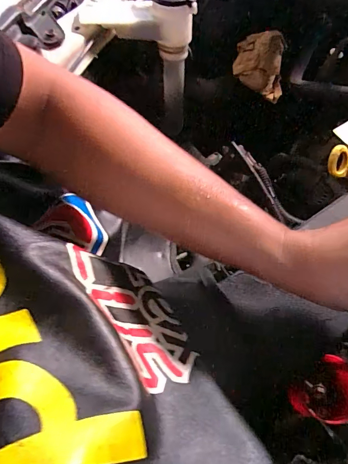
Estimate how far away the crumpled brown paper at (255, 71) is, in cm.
53.1
